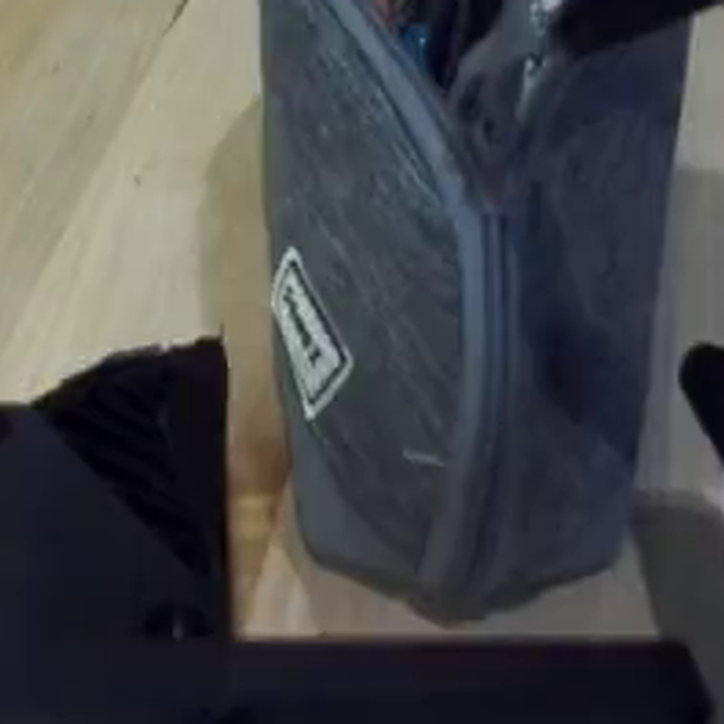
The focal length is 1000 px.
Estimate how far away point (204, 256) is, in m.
0.307
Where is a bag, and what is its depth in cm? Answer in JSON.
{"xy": [467, 193], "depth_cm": 18.6}
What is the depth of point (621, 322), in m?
0.216
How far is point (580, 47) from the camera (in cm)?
15.5
